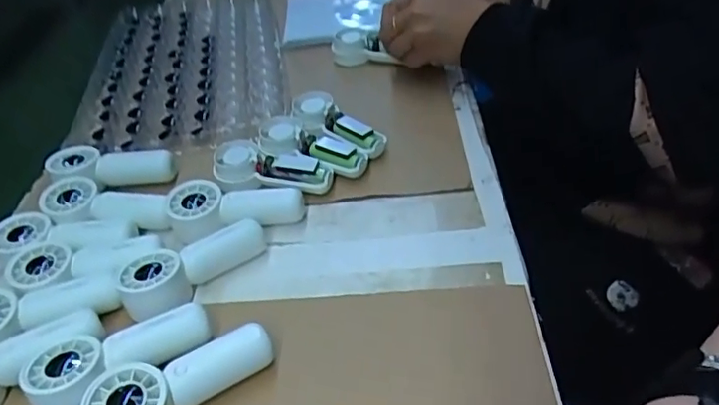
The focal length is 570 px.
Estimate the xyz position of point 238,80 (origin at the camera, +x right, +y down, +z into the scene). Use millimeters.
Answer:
(-138, -140, 653)

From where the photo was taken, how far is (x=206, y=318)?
1.265 ft

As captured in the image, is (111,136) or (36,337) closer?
(36,337)

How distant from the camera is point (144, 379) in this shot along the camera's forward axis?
0.34 meters

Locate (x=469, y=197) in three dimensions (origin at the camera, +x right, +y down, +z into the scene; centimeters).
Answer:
(9.1, -0.5, 47.4)

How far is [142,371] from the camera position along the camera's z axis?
33.9 cm

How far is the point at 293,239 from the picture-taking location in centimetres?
46.4

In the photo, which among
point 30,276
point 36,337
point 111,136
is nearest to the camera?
point 36,337

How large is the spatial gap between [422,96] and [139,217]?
1.018 ft

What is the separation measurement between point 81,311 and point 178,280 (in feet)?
0.22

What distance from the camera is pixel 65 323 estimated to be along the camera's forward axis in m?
0.38

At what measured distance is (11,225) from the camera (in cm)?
46.7

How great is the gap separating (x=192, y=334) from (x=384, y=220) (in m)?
0.17

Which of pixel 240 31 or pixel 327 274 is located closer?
pixel 327 274

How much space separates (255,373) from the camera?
358mm

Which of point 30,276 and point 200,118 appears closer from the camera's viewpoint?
point 30,276

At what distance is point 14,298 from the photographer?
40.1 centimetres

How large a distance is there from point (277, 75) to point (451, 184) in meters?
0.28

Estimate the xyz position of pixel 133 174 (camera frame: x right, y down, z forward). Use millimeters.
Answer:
(-209, -26, 526)

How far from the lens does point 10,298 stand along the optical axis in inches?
15.74

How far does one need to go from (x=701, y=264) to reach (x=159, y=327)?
0.49 meters

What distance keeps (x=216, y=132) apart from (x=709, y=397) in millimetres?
470

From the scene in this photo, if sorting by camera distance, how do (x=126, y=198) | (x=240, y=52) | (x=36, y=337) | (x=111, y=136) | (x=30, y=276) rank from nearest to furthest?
(x=36, y=337) → (x=30, y=276) → (x=126, y=198) → (x=111, y=136) → (x=240, y=52)
